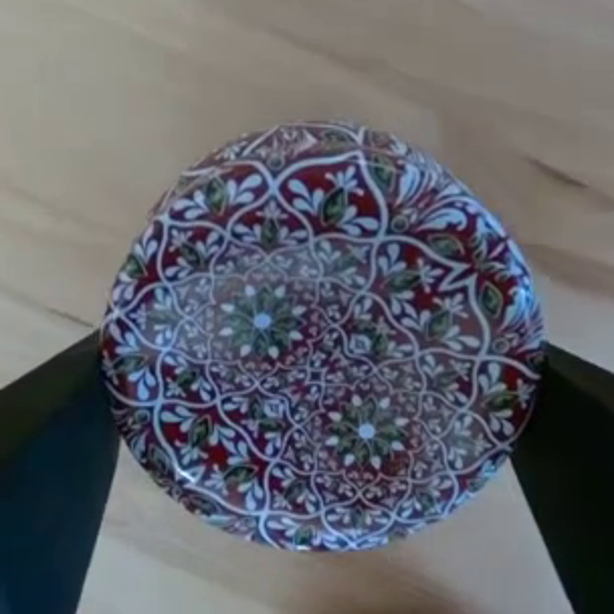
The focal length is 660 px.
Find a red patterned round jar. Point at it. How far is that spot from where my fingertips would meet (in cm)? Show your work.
Where the fingertips would meet: pixel (319, 363), depth: about 10.9 cm
Red patterned round jar: pixel (324, 344), depth: about 8.9 cm
Forward = object depth - fingertip depth = 8.9 - 10.9 = -2.0 cm
Right of the fingertips: about -0.1 cm
Down from the fingertips: about -0.6 cm
Distance = sqrt(forward^2 + right^2 + down^2) = sqrt((-2.0)^2 + (-0.1)^2 + (-0.6)^2) = 2.1 cm
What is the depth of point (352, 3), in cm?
11.4
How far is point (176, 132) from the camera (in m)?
0.124
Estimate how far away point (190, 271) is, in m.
0.088
